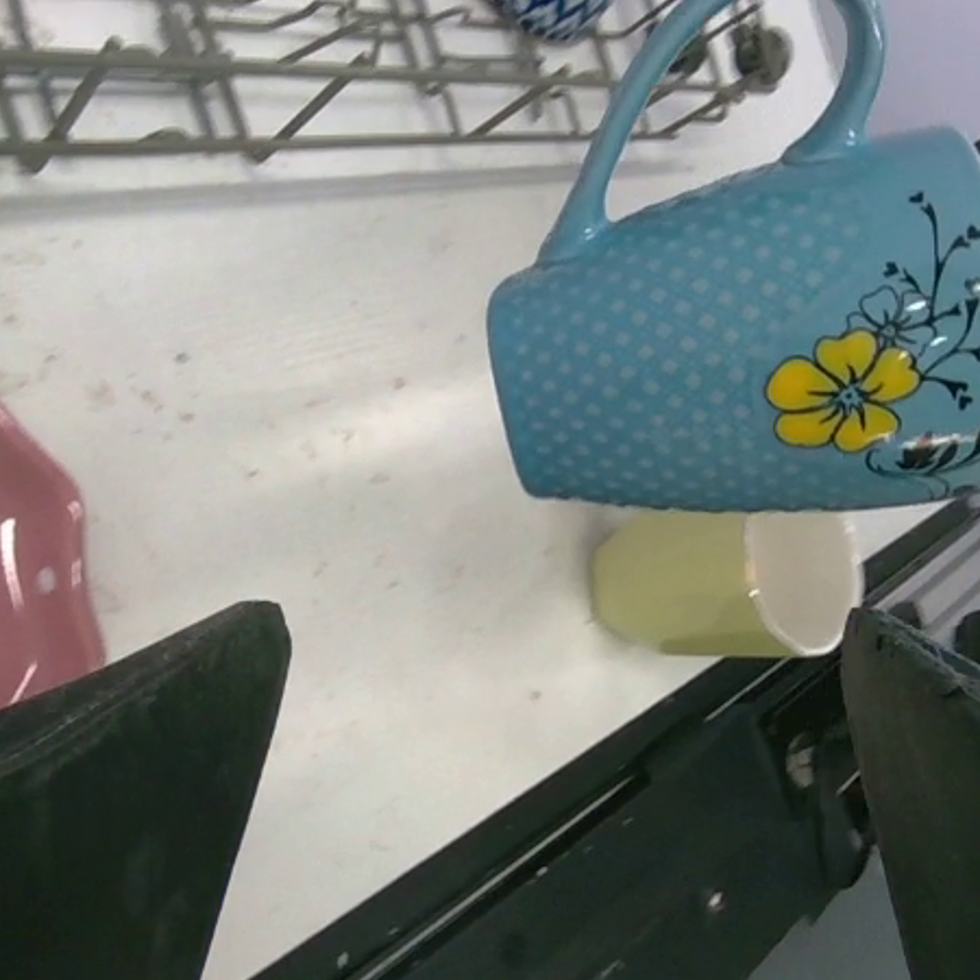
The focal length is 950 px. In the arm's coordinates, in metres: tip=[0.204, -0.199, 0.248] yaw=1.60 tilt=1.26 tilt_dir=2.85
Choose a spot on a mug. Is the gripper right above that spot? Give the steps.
Mug: at (754, 332)
Spot straight below the gripper: (93, 684)
Error right in the picture ≈ 0.038 m
Error up in the picture ≈ 0.058 m
Picture right, in the arm's axes = (cos(yaw), sin(yaw)) = (cos(1.60), sin(1.60)) = (-0.029, 1.000)
Picture up, in the arm's axes = (-sin(yaw), cos(yaw)) = (-1.000, -0.029)
Move = error right × picture right + error up × picture up = 0.038 × (-0.029, 1.000) + 0.058 × (-1.000, -0.029) = (-0.059, 0.036) m
Goal = tip + move = (0.204, -0.199) + (-0.059, 0.036) = (0.145, -0.163) m
Length of the move = √((-0.059)² + 0.036²) = 0.069 m
Lined up (within 0.02 m)? 0.069 ≥ 0.02, so no
